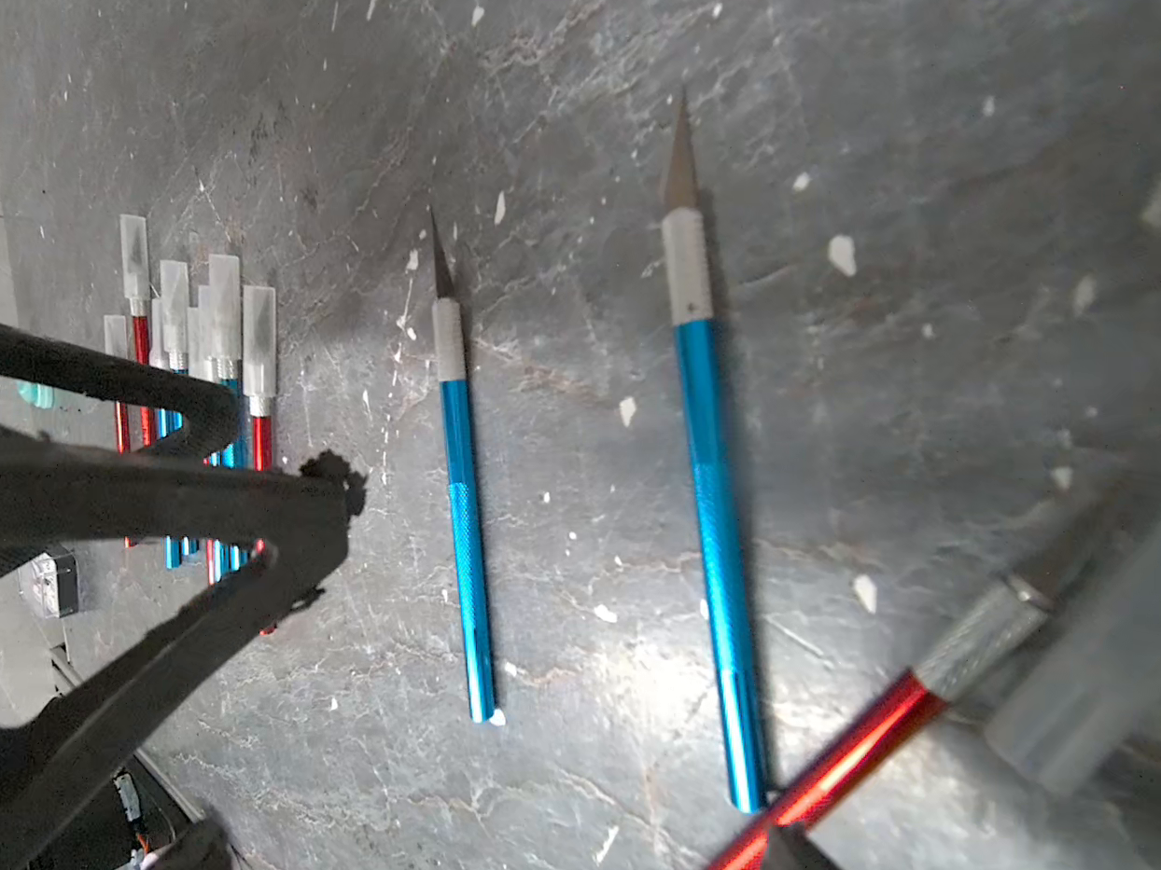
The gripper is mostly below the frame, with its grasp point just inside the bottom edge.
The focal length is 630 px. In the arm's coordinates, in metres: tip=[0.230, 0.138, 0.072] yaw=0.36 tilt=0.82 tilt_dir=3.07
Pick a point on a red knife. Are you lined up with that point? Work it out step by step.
Red knife: at (832, 776)
Going straight down, the gripper lands at: (710, 702)
Gap right in the image ≈ 0.027 m
Gap up in the image ≈ -0.003 m
Image right, in the arm's axes = (cos(yaw), sin(yaw)) = (cos(0.36), sin(0.36)) = (0.936, 0.352)
Image up, in the arm's axes = (-sin(yaw), cos(yaw)) = (-0.352, 0.936)
Move = gap right · image right + gap up · image up = 0.027 · (0.936, 0.352) + (-0.003) · (-0.352, 0.936) = (0.026, 0.007) m
Target = tip + move = (0.230, 0.138) + (0.026, 0.007) = (0.256, 0.145) m
Length of the move = √(0.026² + 0.007²) = 0.027 m
Lined up (within 0.02 m)? 0.027 ≥ 0.02, so no
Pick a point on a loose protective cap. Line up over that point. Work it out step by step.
Loose protective cap: at (1134, 650)
Going straight down, the gripper lands at: (710, 702)
Gap right in the image ≈ 0.064 m
Gap up in the image ≈ 0.031 m
Image right, in the arm's axes = (cos(yaw), sin(yaw)) = (cos(0.36), sin(0.36)) = (0.936, 0.352)
Image up, in the arm's axes = (-sin(yaw), cos(yaw)) = (-0.352, 0.936)
Move = gap right · image right + gap up · image up = 0.064 · (0.936, 0.352) + 0.031 · (-0.352, 0.936) = (0.049, 0.052) m
Target = tip + move = (0.230, 0.138) + (0.049, 0.052) = (0.279, 0.190) m
Length of the move = √(0.049² + 0.052²) = 0.071 m
Lined up before the move (within 0.02 m)? 0.071 ≥ 0.02, so no
